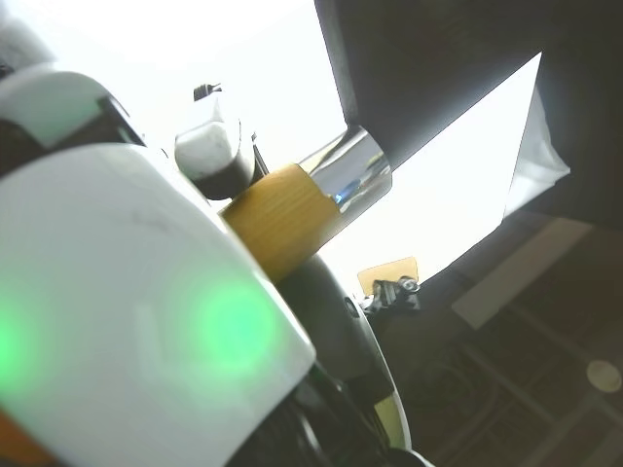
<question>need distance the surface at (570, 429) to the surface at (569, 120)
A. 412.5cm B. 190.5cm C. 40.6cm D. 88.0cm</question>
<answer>B. 190.5cm</answer>
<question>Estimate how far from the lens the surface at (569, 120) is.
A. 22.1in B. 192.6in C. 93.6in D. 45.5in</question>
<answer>A. 22.1in</answer>
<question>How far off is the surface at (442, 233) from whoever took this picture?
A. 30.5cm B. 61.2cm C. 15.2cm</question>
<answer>B. 61.2cm</answer>
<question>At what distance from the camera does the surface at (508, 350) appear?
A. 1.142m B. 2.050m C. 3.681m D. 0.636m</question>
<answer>B. 2.050m</answer>
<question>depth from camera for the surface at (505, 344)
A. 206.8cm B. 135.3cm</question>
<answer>A. 206.8cm</answer>
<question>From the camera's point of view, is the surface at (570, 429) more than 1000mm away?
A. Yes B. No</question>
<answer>A. Yes</answer>
